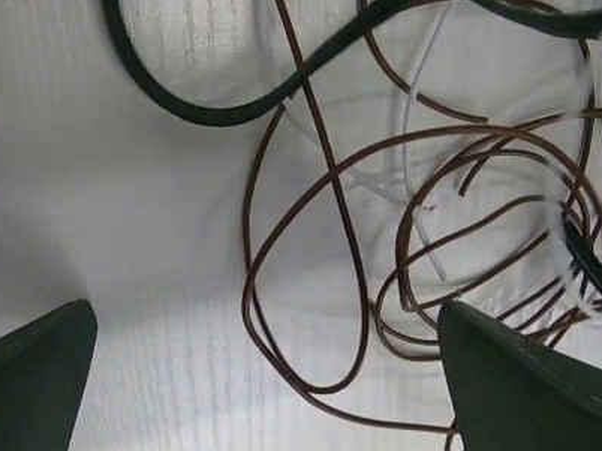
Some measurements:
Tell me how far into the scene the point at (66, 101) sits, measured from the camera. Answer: 0.127 metres
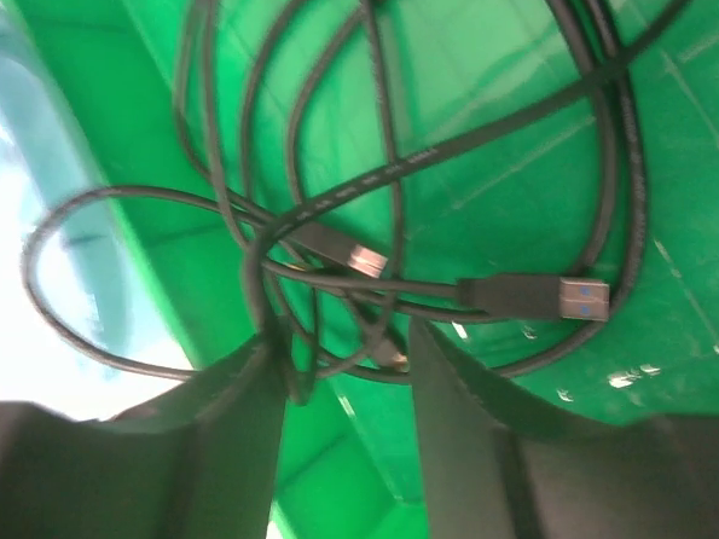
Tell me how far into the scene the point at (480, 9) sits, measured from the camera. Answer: 0.162 metres
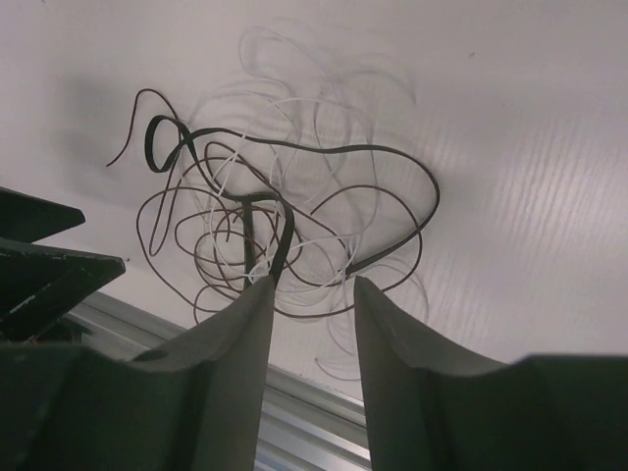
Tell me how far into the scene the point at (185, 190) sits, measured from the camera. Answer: 0.328 metres
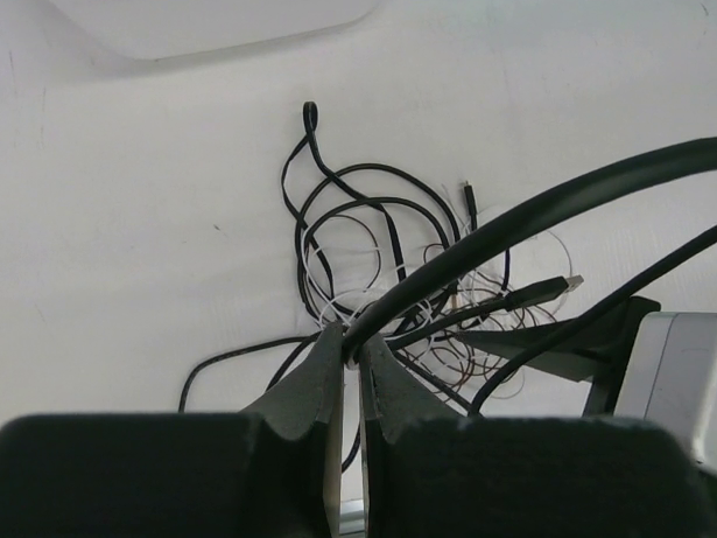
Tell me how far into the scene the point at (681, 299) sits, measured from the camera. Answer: 0.438 metres
